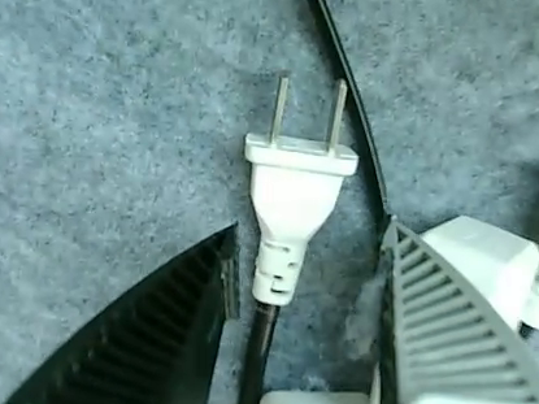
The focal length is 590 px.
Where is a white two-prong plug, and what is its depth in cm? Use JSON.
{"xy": [292, 190], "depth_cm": 12.1}
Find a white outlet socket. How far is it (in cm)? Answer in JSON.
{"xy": [483, 256], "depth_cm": 12.2}
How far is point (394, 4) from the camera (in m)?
0.12
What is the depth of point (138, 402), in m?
0.09
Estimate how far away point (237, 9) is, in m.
0.12
